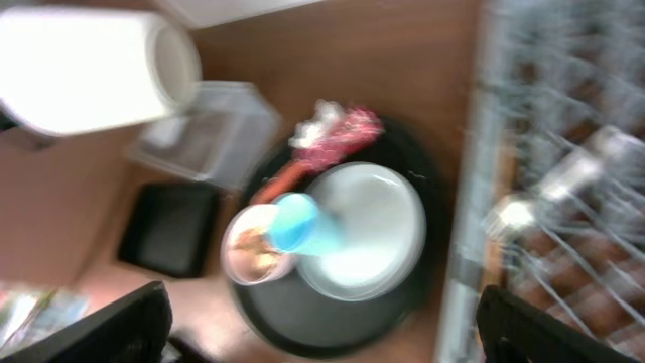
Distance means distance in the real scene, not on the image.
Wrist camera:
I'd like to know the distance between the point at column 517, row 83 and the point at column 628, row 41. 10.4cm.
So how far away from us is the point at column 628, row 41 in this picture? 34.5cm.
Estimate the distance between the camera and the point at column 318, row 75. 62.5cm.
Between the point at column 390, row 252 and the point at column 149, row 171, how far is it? 69.1cm.
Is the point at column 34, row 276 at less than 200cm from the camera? Yes.
